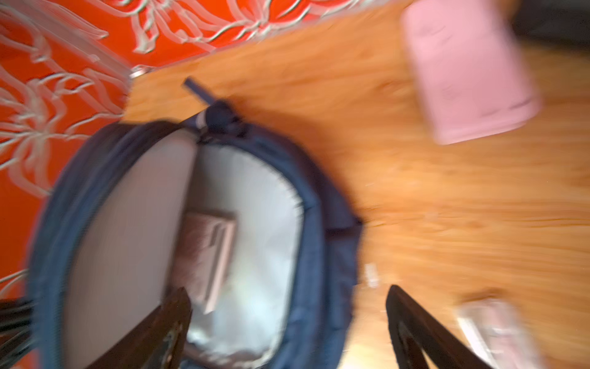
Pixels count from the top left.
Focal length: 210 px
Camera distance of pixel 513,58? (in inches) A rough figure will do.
Looks like 10 inches.
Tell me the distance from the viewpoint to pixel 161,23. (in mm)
494 millimeters or so.
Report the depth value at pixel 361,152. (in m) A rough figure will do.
It's 0.31 meters away.
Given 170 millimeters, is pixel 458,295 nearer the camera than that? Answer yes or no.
No.
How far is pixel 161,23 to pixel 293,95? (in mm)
About 385 millimeters, straight-line.
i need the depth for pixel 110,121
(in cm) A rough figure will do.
Around 66 centimeters.
